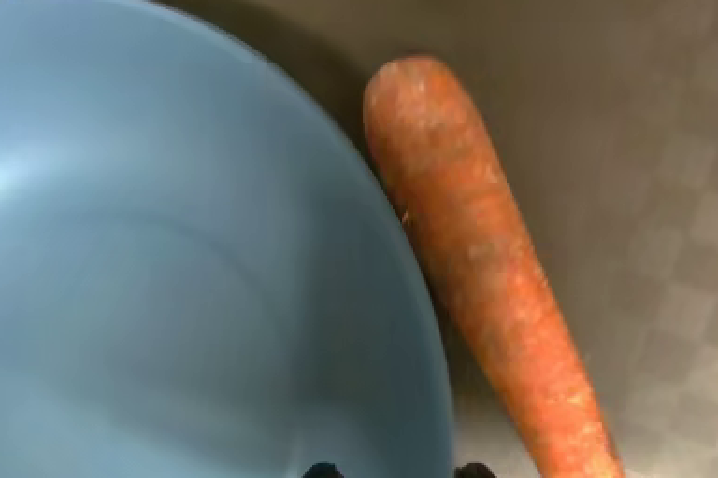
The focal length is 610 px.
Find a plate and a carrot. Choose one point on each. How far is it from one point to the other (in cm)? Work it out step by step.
Plate: pixel (114, 325), depth: about 14.8 cm
Carrot: pixel (427, 131), depth: about 13.8 cm
Gap in the image plane: about 8.8 cm
Depth gap = 14.8 - 13.8 = 1.0 cm
Total distance = sqrt(gap in the image plane^2 + depth gap^2) = sqrt(8.8^2 + 1.0^2) = 8.9 cm
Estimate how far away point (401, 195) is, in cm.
14.3
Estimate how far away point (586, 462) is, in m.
0.138
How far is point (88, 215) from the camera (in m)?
0.148
